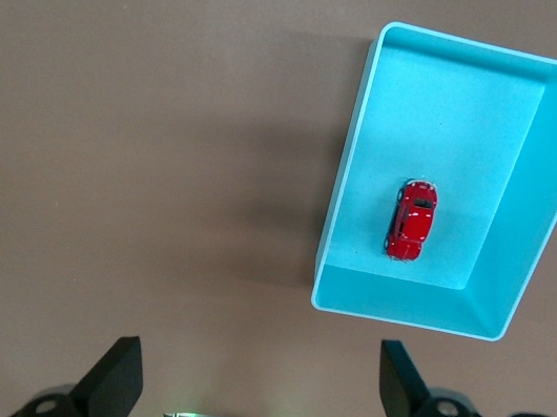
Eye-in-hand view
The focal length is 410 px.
How far does the camera sit from the blue box at (448, 95)?

The camera is 0.488 m from the blue box at (448, 95).

Please tell me the depth of the red beetle toy at (412, 219) as seen from the camera.

That's 0.502 m.

Camera distance of the spot at pixel (37, 61)?

0.493 m from the camera.

I need to know if the spot at pixel (506, 119) is closer than 1 m to the camera.

yes

please estimate depth for the spot at pixel (517, 119)

The spot at pixel (517, 119) sits about 0.494 m away.

For the log: distance between the red beetle toy at (412, 219) and the blue box at (448, 95)?

Straight line: 0.158 m.

